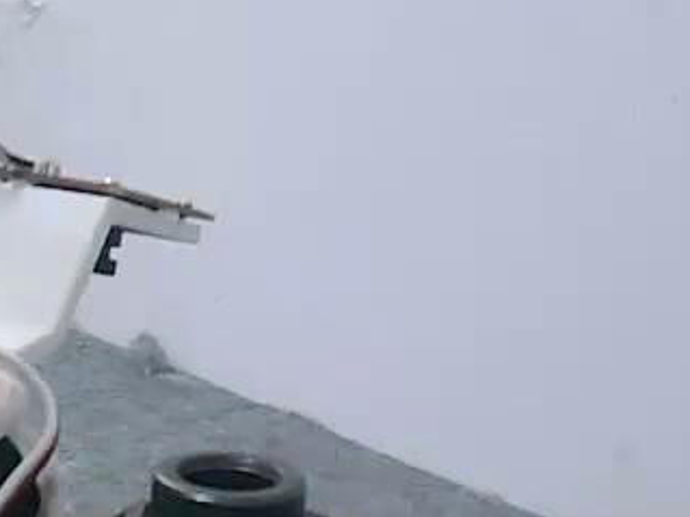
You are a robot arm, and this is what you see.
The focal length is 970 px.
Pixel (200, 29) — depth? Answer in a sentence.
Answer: The image puts pixel (200, 29) at a depth of 53.2 centimetres.
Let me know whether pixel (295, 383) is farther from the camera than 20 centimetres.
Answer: yes
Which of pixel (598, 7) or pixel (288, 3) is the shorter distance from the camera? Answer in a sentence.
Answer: Between pixel (288, 3) and pixel (598, 7), the nearer to the camera turns out to be pixel (598, 7).
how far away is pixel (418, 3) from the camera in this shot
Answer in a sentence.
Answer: From where the picture was taken, pixel (418, 3) is about 47.1 centimetres away.
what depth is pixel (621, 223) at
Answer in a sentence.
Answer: Seen from the camera, pixel (621, 223) lies at a depth of 43.1 centimetres.
